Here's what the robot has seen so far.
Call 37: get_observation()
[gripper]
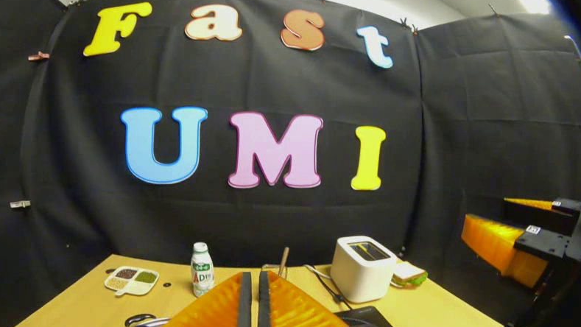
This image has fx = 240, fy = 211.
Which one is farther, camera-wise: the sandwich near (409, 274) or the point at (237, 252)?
The point at (237, 252)
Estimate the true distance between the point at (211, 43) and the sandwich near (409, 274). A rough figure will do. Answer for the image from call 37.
1135 mm
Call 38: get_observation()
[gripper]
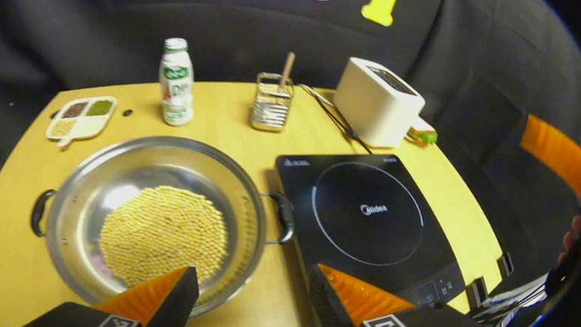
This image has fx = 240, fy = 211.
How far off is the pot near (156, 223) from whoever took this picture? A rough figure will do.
285 mm
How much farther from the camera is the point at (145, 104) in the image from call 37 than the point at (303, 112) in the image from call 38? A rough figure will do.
113 mm
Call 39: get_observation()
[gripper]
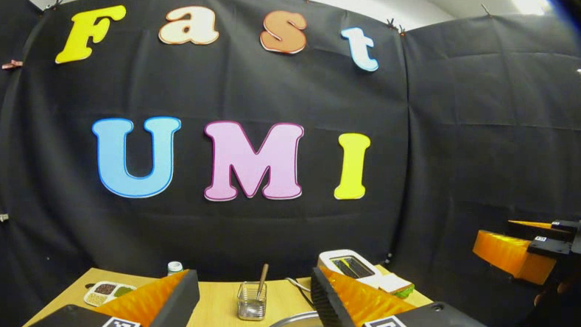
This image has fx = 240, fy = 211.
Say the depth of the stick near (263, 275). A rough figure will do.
607 mm
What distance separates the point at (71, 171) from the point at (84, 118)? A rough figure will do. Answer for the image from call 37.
251 mm
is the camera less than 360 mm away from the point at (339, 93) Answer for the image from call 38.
Nope
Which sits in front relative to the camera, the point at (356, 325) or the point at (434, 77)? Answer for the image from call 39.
The point at (356, 325)
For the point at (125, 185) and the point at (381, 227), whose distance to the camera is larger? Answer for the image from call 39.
The point at (381, 227)
